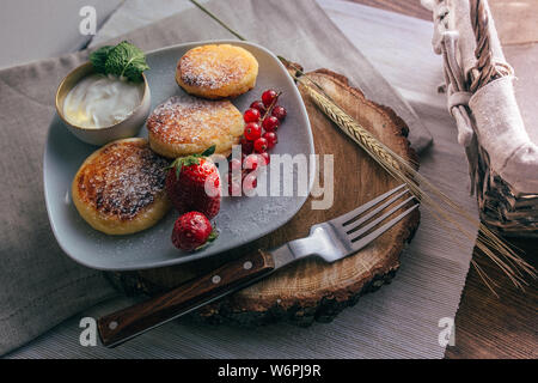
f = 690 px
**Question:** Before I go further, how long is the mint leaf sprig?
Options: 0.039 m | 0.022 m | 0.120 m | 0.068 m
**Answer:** 0.039 m

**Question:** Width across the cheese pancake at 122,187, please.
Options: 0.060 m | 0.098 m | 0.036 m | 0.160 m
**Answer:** 0.060 m

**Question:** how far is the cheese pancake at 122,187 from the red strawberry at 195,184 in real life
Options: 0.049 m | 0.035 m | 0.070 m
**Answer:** 0.049 m

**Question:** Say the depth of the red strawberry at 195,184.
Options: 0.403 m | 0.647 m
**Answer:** 0.403 m

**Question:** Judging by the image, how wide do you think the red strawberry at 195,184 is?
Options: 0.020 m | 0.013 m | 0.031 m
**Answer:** 0.031 m

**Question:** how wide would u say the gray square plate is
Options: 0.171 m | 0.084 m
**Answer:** 0.171 m

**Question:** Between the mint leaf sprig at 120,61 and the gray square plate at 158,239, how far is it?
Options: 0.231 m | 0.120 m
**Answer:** 0.120 m

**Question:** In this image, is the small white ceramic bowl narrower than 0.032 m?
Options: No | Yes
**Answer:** No

